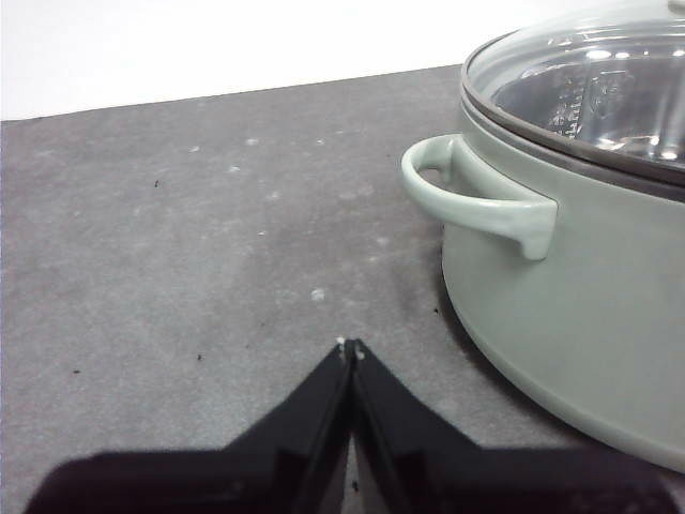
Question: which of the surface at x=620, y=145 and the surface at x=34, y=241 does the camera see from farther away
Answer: the surface at x=34, y=241

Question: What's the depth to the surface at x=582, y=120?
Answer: 31.3 cm

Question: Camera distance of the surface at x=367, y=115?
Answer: 59.0 cm

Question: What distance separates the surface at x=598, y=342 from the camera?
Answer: 18.4 cm

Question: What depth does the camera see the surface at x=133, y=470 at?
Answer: 5.4 cm

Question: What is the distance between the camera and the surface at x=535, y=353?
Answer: 21.1 cm

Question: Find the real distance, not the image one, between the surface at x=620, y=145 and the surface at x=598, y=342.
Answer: 19.6 cm

